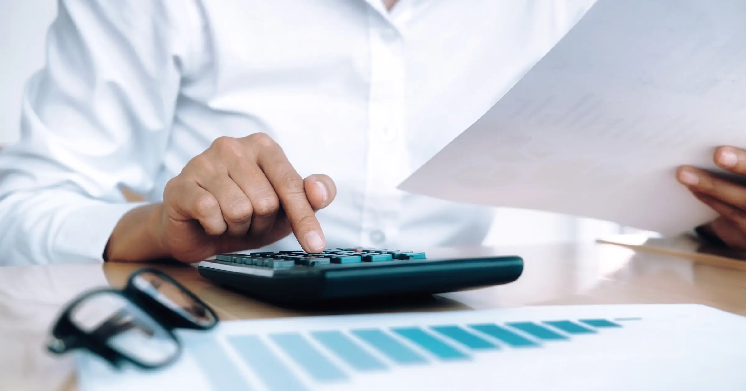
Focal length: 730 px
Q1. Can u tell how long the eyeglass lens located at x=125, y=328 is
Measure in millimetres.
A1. Roughly 54 mm.

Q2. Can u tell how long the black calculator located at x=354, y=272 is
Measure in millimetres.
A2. Roughly 202 mm.

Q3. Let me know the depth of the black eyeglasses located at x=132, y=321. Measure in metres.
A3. I'd estimate 0.366 m.

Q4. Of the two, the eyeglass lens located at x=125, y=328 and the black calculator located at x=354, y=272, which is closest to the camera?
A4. The eyeglass lens is closer to the camera.

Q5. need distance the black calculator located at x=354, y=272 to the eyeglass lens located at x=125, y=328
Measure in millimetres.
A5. About 134 mm, straight-line.

